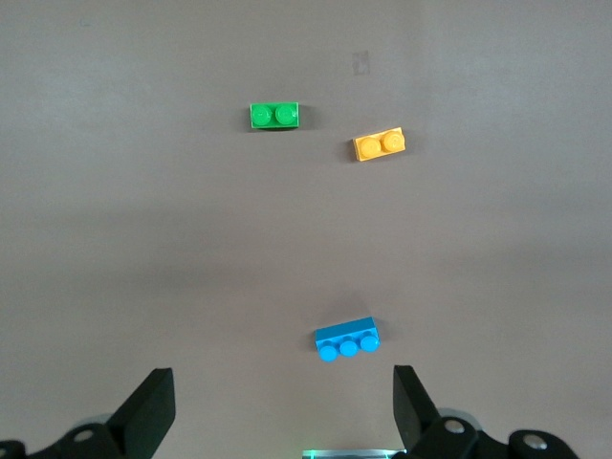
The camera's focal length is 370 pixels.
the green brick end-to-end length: 6.1 cm.
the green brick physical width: 3.3 cm.
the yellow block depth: 48.5 cm.
